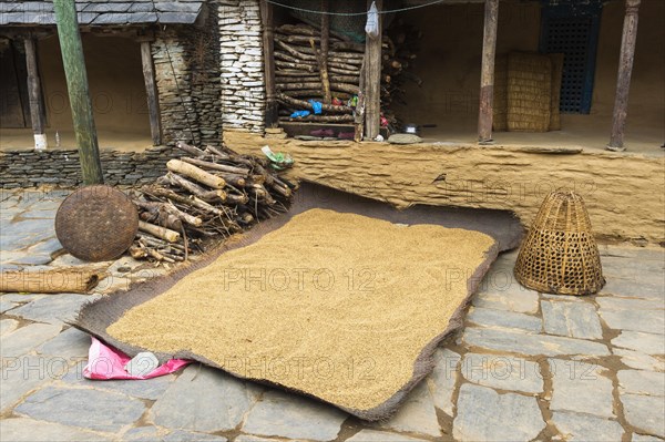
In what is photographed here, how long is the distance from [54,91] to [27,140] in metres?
1.60

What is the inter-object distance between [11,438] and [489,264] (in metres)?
4.00

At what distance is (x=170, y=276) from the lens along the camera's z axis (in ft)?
15.6

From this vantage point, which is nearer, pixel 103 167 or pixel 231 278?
pixel 231 278

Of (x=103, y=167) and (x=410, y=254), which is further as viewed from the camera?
(x=103, y=167)

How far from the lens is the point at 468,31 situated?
8133 millimetres

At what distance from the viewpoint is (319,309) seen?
13.8 feet

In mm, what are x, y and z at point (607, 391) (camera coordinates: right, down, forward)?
(1740, 1078, 3316)

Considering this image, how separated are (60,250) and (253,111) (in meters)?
3.05

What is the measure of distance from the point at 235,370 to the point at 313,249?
2395 mm

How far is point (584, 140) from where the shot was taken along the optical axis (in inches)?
265

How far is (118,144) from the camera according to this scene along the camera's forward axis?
9594 millimetres

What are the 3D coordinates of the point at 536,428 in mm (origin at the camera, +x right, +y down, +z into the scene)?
(1152, 1167, 2957)

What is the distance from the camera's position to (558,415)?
307cm

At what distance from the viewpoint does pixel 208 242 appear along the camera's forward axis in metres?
5.83

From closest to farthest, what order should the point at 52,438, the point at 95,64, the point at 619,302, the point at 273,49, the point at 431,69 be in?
the point at 52,438, the point at 619,302, the point at 273,49, the point at 431,69, the point at 95,64

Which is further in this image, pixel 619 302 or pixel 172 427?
pixel 619 302

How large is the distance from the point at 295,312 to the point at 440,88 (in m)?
5.67

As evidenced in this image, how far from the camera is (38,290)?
4699 mm

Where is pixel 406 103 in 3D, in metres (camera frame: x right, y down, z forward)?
(1.20, -1.92, 8.57)

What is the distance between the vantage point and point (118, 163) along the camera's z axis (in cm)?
922

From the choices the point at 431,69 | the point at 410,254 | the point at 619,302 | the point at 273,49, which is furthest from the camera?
the point at 431,69

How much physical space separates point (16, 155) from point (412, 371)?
28.1 ft
